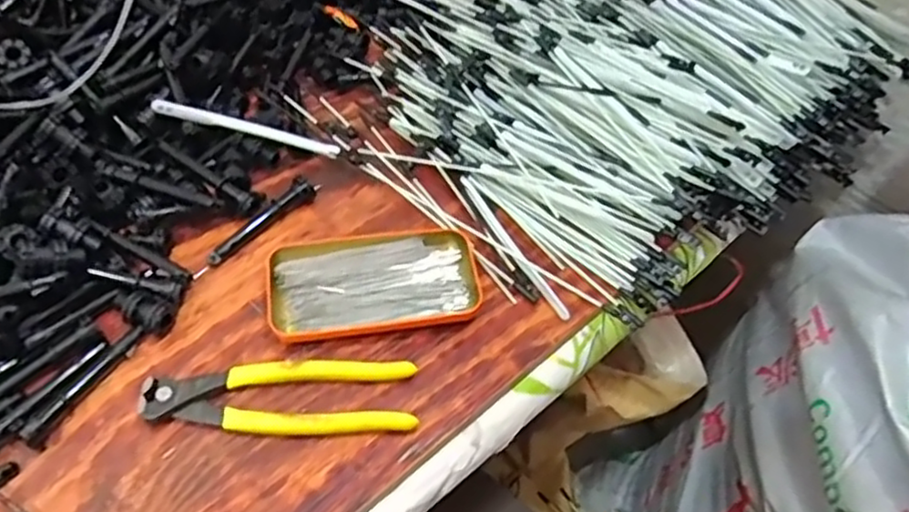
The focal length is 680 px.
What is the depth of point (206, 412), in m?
0.414
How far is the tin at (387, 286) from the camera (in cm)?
47.6
